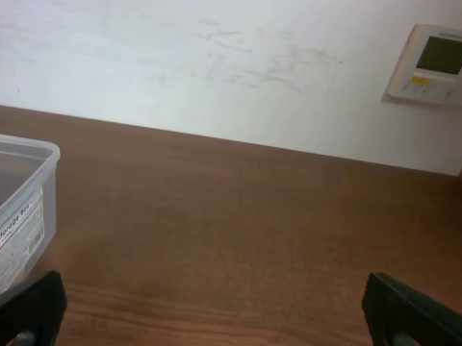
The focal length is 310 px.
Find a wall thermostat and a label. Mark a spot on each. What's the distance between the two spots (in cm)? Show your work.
Wall thermostat: pixel (439, 61), depth ~ 55.4 cm
Label: pixel (12, 246), depth ~ 23.8 cm
Offset in the image plane ~ 61.7 cm
Depth offset = 55.4 - 23.8 = 31.6 cm
Total distance = sqrt(offset in the image plane**2 + depth offset**2) = sqrt(61.7**2 + 31.6**2) = 69.3 cm
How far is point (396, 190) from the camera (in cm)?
55.9
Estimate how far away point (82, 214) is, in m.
0.369
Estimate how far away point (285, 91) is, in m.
0.585
